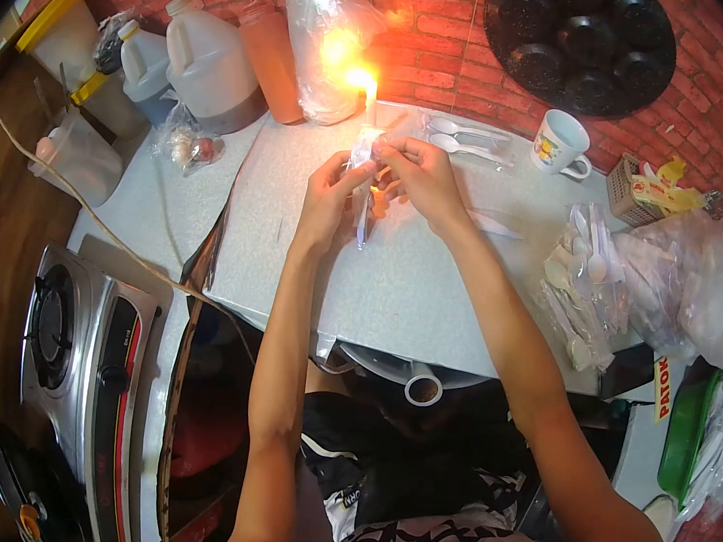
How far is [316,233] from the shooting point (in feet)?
1.097

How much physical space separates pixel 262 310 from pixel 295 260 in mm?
109

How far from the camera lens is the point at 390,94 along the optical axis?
48.5cm

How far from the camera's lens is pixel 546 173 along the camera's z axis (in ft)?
1.432

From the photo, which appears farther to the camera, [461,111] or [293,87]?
[461,111]

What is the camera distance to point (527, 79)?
0.325 meters

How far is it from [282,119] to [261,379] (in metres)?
0.436

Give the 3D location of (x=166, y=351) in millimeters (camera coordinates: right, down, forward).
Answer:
(-311, 124, 380)

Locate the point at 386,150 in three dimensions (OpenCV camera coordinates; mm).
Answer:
(29, -144, 331)

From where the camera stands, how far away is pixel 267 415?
0.315 m

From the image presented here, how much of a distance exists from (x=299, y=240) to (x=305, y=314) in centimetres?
9.3

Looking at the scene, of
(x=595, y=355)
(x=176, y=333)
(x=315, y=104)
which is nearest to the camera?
(x=595, y=355)

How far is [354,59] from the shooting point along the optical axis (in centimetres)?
35.3

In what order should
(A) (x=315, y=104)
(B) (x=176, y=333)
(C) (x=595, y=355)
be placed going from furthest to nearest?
(A) (x=315, y=104), (B) (x=176, y=333), (C) (x=595, y=355)

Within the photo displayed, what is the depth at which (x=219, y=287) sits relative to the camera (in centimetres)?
41.1

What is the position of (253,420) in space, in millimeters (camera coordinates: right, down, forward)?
(-136, 185, 317)

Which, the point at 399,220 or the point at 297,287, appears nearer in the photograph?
the point at 297,287

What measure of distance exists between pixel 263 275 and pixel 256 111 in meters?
0.323

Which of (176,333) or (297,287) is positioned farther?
(176,333)

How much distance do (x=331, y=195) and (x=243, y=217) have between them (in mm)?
198

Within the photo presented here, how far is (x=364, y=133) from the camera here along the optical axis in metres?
0.352

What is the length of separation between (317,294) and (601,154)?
23.40 inches

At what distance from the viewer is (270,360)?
0.335m
